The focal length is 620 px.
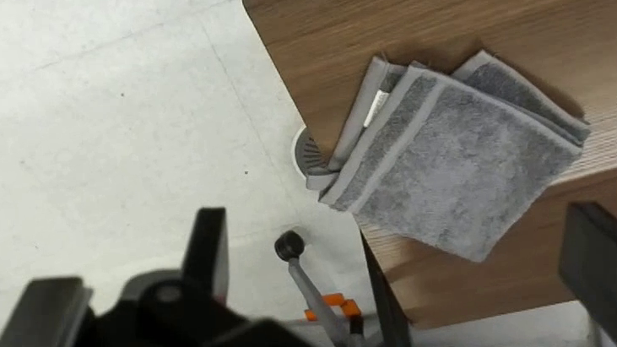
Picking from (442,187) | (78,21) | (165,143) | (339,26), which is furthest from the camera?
(165,143)

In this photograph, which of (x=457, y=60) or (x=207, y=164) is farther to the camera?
(x=207, y=164)

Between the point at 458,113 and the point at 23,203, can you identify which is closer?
the point at 458,113

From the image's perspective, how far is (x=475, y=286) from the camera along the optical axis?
0.69m

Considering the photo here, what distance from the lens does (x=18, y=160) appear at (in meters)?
1.56

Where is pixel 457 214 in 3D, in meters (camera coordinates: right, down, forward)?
(0.145, 0.039, 0.609)

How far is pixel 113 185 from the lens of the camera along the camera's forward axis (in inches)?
62.36

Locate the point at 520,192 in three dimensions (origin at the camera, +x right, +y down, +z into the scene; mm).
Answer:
(199, 17, 587)

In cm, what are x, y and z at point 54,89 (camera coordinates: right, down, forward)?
(-58.8, -19.4, 141.7)

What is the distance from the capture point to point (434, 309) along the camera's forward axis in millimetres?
716

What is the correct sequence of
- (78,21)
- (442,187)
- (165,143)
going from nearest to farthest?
(442,187)
(78,21)
(165,143)

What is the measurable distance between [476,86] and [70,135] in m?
1.21

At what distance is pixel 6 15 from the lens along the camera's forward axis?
51.66 inches

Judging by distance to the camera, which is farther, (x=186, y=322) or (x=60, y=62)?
(x=60, y=62)

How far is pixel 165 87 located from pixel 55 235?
622mm

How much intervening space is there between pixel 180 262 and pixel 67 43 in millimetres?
701

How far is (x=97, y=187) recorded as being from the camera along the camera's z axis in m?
1.60

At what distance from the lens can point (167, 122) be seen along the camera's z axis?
57.17 inches

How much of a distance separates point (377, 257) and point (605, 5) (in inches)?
12.99

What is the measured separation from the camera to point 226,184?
61.58 inches

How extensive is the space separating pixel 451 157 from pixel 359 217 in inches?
4.35

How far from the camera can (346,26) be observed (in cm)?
50.6

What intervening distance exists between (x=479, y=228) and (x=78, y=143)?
116.1 centimetres
